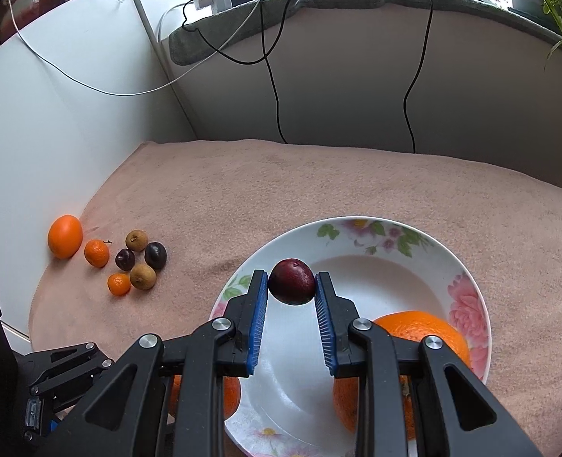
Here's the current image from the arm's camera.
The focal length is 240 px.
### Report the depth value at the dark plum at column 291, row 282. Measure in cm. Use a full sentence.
The dark plum at column 291, row 282 sits 11.3 centimeters from the camera.

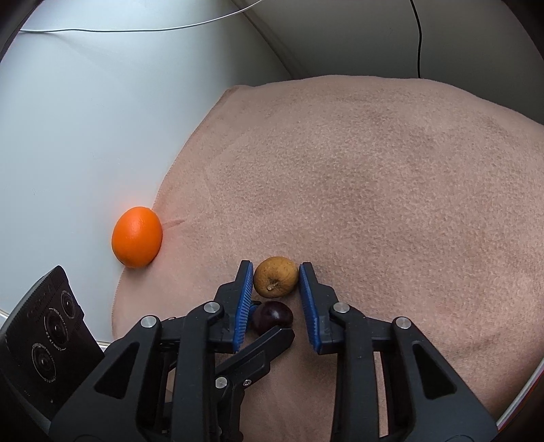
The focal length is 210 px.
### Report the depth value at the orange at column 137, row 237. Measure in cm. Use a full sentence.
The orange at column 137, row 237 sits 19.9 centimeters from the camera.

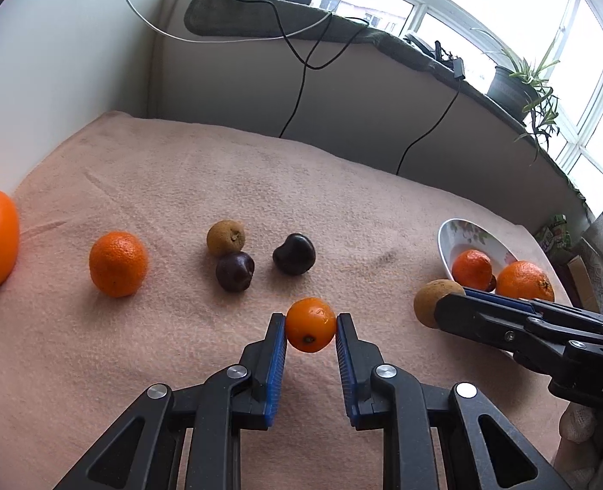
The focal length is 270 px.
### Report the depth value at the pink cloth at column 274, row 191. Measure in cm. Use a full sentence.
The pink cloth at column 274, row 191 sits 23.4 centimeters from the camera.

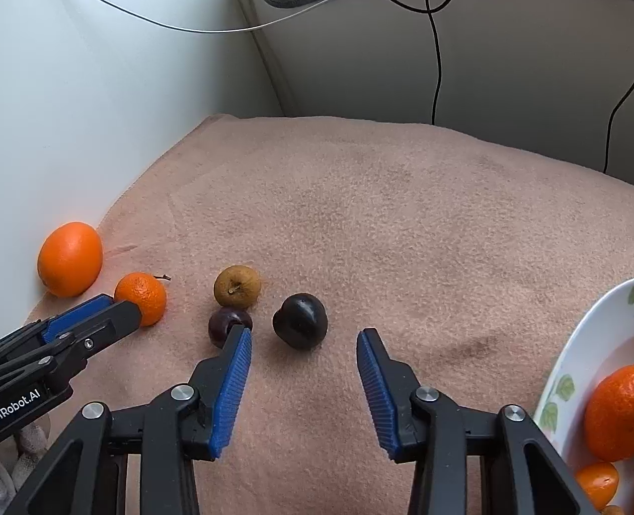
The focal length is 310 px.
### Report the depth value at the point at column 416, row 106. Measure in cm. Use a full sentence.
The point at column 416, row 106 sits 34.7 centimeters from the camera.

